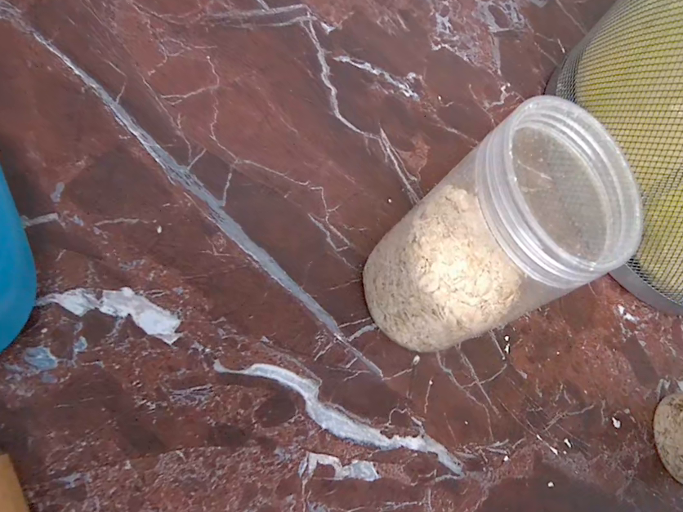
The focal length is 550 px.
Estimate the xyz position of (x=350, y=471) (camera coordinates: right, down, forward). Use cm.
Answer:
(0.6, 9.1, 24.6)

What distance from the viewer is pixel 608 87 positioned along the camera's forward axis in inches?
12.93

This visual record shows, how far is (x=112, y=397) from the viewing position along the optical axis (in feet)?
0.744

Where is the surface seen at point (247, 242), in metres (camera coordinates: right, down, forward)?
(-0.042, -0.005, 0.268)

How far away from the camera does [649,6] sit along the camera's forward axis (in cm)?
29.5

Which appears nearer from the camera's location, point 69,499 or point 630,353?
point 69,499

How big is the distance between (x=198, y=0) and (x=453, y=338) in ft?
0.688

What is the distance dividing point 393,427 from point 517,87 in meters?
0.245

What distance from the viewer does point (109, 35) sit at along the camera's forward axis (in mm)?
281

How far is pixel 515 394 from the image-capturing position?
28.9 cm

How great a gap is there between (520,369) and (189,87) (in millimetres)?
220

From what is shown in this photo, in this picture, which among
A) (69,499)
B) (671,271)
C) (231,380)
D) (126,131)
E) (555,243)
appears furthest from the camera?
(671,271)

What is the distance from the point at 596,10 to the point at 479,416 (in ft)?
1.181

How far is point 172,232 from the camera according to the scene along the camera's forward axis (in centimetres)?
25.8

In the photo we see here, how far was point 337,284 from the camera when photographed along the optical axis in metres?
0.276

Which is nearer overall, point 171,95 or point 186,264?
point 186,264

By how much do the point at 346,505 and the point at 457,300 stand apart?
9.9cm

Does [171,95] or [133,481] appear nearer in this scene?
[133,481]

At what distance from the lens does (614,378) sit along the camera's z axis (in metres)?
0.319

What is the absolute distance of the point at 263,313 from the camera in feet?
0.847

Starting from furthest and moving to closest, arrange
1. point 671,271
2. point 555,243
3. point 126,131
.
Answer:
point 671,271
point 126,131
point 555,243

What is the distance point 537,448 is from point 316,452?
124 mm

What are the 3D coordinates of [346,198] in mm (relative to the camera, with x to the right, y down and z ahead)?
(5, -28, 295)
